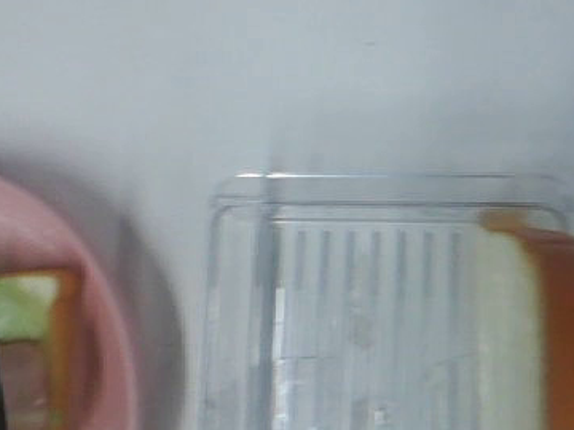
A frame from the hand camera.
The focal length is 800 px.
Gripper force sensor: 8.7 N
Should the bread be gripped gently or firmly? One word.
Gently
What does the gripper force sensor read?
The gripper force sensor reads 8.7 N.
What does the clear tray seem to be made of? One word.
Plastic
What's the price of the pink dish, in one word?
Unknown
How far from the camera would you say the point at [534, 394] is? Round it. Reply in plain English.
From the lens, the point at [534, 394] is about 0.21 metres away.
